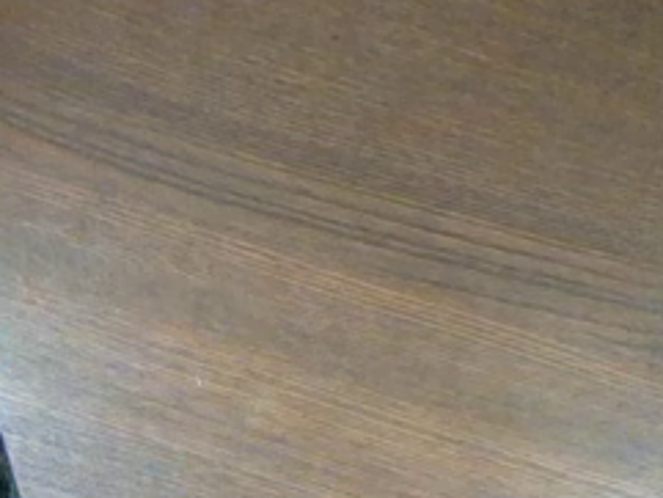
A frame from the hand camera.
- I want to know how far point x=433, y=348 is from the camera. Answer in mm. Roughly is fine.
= 378
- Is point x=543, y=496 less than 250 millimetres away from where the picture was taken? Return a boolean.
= false
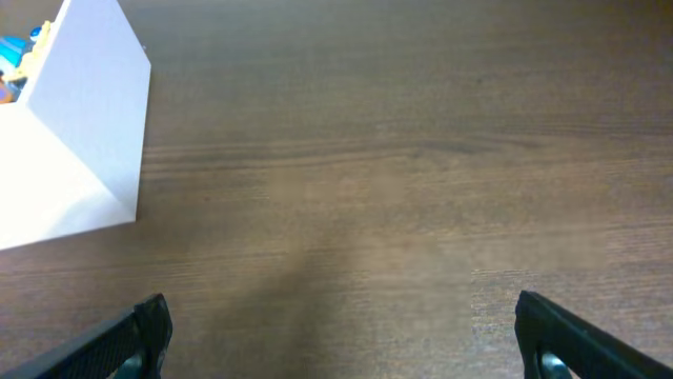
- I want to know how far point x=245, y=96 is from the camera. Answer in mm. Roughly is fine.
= 314
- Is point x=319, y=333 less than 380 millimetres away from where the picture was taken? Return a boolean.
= true
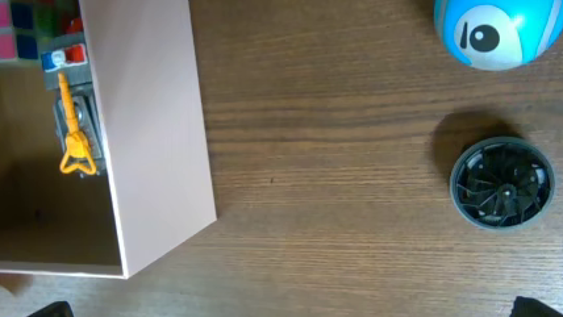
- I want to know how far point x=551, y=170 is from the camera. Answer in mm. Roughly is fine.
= 221
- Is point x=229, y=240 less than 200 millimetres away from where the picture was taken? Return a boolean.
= false
